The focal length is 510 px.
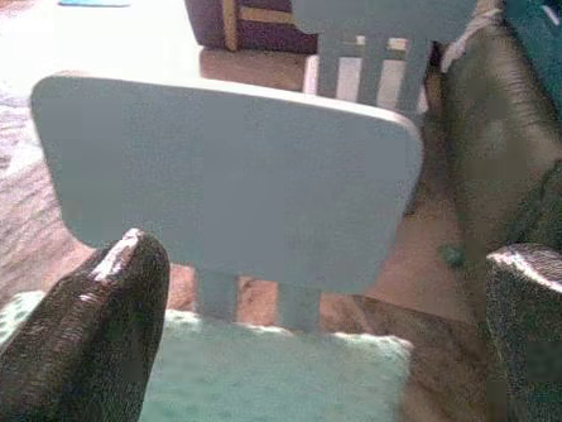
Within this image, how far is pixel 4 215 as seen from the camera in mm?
1318

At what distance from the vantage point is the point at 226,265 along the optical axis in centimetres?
54.4

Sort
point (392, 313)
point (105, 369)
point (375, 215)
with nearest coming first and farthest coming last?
point (105, 369) < point (375, 215) < point (392, 313)

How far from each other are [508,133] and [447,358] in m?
0.446

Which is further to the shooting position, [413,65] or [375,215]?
[413,65]

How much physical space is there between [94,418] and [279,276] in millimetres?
471

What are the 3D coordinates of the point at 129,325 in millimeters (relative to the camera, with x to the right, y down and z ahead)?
(-23, 18, 80)

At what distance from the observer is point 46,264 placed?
118.6cm

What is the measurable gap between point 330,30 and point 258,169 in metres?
0.670

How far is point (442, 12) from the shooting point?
39.61 inches

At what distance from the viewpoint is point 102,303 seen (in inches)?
2.82

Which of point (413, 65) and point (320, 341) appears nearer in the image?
point (320, 341)

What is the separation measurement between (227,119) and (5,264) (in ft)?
3.101

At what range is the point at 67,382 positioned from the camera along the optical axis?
6.0 cm

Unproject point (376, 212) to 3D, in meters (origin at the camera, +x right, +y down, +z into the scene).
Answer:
(0.089, 0.002, 0.478)

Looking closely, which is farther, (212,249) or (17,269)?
(17,269)

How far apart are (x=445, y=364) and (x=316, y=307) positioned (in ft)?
1.857

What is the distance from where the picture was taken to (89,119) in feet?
1.624

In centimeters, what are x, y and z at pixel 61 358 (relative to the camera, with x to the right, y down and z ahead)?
(-2.6, 1.8, 6.2)

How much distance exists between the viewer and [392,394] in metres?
0.465

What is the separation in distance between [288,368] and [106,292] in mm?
412

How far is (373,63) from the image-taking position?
43.32 inches

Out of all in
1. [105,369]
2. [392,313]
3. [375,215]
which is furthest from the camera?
[392,313]
